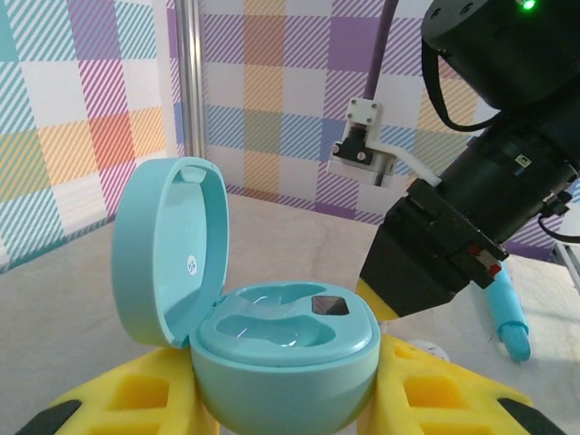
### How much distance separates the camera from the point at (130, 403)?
0.066 metres

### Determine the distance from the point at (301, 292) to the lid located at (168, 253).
0.038 metres

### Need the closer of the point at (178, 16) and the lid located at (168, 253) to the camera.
The lid located at (168, 253)

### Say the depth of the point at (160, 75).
0.728 metres

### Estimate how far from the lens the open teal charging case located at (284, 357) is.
0.060 metres

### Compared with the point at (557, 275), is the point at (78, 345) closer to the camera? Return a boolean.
True

